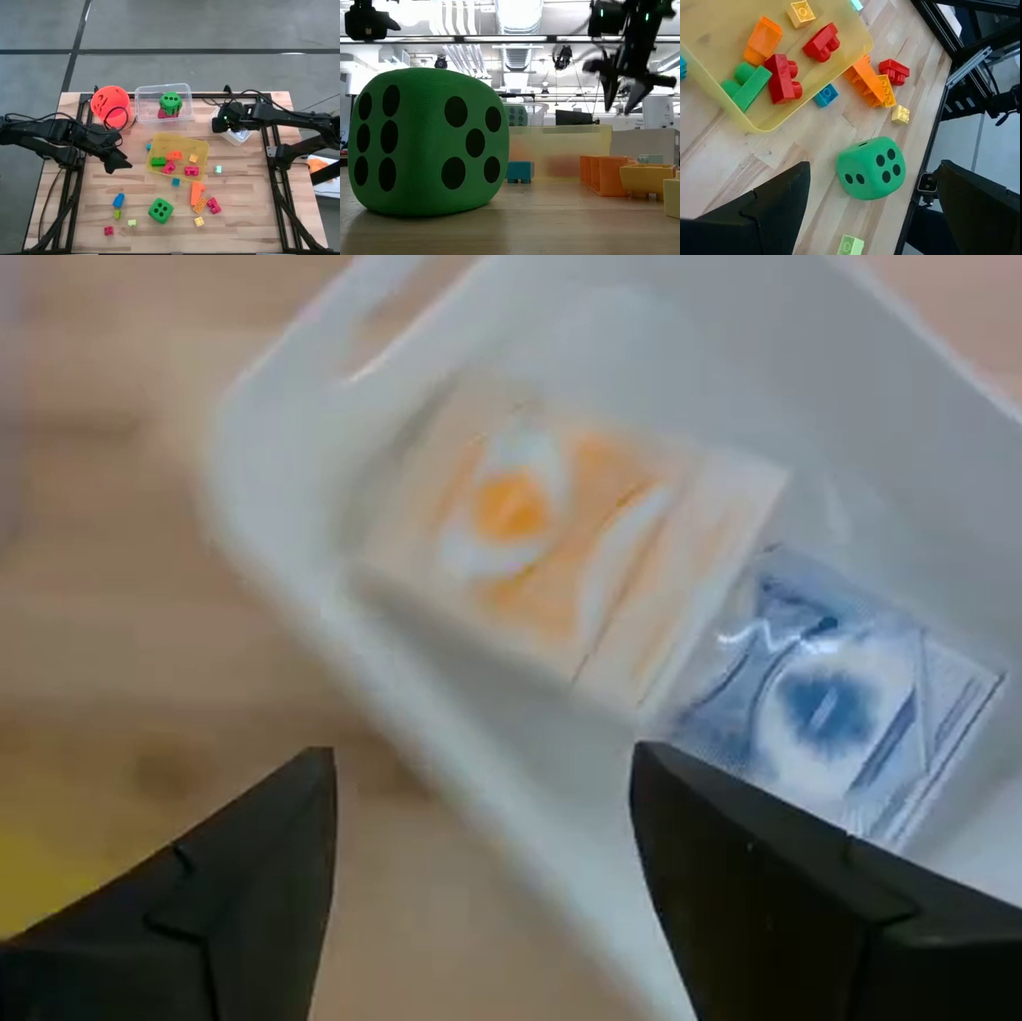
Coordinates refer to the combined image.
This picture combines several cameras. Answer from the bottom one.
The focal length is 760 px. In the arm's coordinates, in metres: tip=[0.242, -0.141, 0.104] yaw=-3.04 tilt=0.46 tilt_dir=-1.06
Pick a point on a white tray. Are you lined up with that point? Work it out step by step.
White tray: pixel (384, 341)
Going straight down, the gripper lands at: (536, 746)
Offset right in the image ≈ -0.031 m
Offset up in the image ≈ 0.096 m
Image right, in the arm's axes = (cos(yaw), sin(yaw)) = (cos(-3.04), sin(-3.04)) = (-0.995, -0.101)
Image up, in the arm's axes = (-sin(yaw), cos(yaw)) = (0.101, -0.995)
Move = offset right · image right + offset up · image up = -0.031 · (-0.995, -0.101) + 0.096 · (0.101, -0.995) = (0.041, -0.092) m
New position = tip + move = (0.242, -0.141) + (0.041, -0.092) = (0.283, -0.233) m
Length of the move = √(0.041² + (-0.092)²) = 0.101 m
Lined up (within 0.02 m)? 0.101 ≥ 0.02, so no
